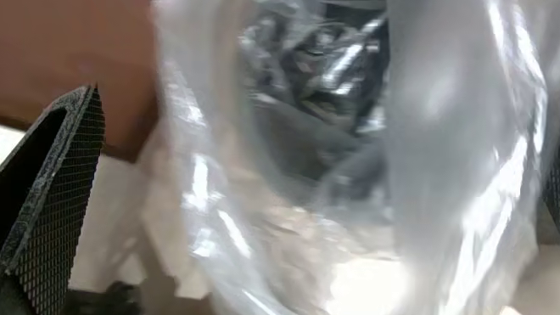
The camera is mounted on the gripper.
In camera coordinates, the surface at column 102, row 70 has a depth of 94.7 cm.
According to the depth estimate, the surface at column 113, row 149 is 104.3 cm from the camera.
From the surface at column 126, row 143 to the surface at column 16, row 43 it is 27.0 cm.
